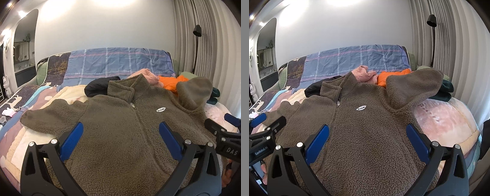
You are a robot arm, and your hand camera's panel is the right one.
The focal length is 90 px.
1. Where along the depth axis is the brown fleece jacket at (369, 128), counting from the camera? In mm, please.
256
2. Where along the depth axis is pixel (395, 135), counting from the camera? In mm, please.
234
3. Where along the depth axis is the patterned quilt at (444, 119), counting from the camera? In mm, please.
261
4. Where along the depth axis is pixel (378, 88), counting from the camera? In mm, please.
435
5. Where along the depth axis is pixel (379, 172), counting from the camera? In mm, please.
137
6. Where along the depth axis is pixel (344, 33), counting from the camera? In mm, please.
1131
